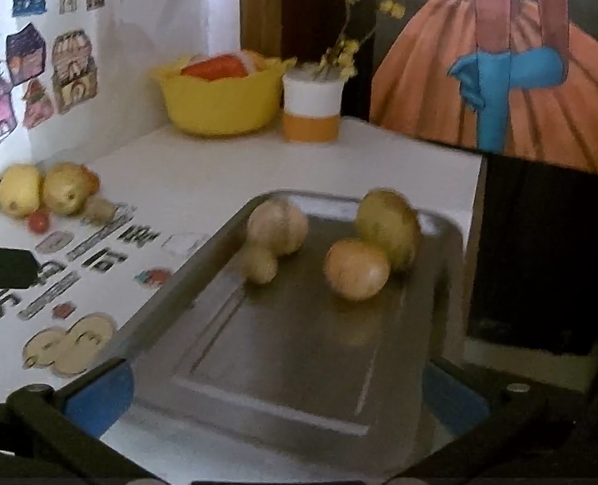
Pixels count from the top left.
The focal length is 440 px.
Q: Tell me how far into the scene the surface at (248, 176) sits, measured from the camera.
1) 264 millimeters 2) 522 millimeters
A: 2
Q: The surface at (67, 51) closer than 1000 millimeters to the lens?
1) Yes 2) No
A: 1
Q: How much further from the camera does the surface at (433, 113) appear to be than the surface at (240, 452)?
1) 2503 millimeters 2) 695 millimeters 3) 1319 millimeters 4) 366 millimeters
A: 2
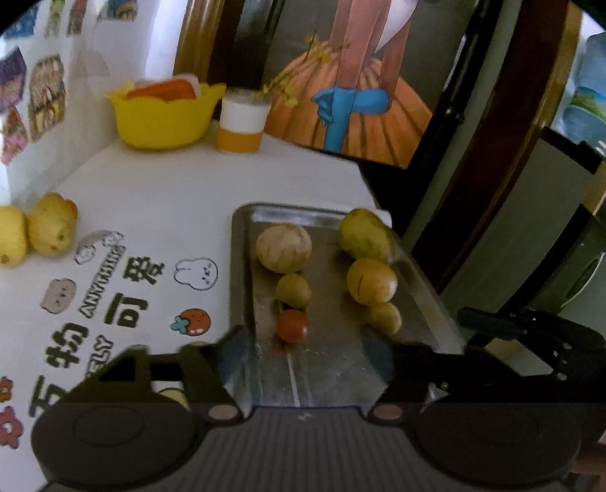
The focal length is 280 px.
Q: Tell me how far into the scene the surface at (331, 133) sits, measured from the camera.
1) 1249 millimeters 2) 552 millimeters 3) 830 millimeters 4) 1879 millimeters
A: 3
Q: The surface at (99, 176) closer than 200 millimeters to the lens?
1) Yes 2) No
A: 2
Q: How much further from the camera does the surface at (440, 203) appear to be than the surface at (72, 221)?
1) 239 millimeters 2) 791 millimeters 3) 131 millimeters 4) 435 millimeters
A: 2
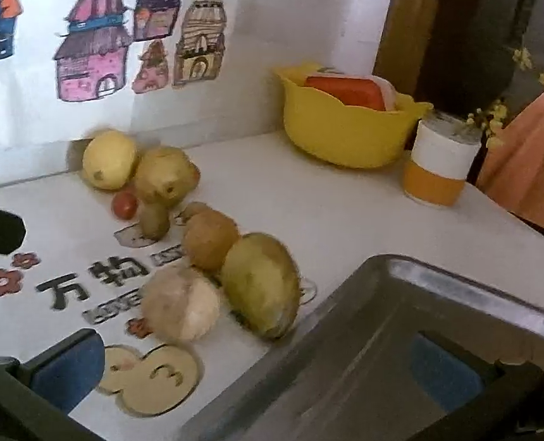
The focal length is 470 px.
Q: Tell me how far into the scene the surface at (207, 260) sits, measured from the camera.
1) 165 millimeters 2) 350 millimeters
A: 2
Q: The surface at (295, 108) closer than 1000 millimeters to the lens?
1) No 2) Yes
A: 2
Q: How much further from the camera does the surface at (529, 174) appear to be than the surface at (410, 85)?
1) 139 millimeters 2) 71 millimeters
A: 1
